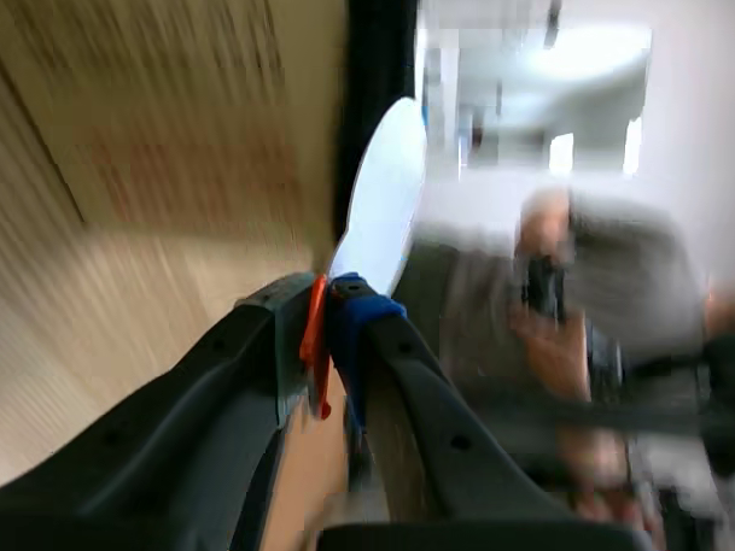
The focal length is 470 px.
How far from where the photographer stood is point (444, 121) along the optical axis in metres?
2.344

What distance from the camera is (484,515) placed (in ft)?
0.170

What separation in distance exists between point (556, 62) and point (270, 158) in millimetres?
2480

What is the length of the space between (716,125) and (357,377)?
2650mm

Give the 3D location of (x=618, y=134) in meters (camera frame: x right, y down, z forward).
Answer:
(1.195, -0.673, 2.226)

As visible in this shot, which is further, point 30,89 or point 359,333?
point 30,89

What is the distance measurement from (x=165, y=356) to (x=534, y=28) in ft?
8.170

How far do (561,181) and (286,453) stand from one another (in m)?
2.238

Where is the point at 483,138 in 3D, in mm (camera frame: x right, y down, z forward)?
(584, -695, 2380)

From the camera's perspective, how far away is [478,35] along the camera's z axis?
7.462 feet

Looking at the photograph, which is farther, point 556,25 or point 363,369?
point 556,25

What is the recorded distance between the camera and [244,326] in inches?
3.43

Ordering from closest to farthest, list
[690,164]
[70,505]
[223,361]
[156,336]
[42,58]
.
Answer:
1. [70,505]
2. [223,361]
3. [42,58]
4. [156,336]
5. [690,164]

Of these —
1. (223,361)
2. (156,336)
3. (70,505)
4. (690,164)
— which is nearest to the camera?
(70,505)

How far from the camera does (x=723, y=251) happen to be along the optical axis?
7.210ft

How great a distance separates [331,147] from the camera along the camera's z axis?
129mm

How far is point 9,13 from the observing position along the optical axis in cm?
12.2

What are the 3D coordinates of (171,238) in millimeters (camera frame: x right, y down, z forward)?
(-69, -13, 166)

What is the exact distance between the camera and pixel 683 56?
2.077m

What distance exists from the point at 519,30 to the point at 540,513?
259.4 cm

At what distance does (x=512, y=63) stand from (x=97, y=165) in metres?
2.464

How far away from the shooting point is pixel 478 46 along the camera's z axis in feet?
7.491

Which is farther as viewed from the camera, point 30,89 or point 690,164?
point 690,164
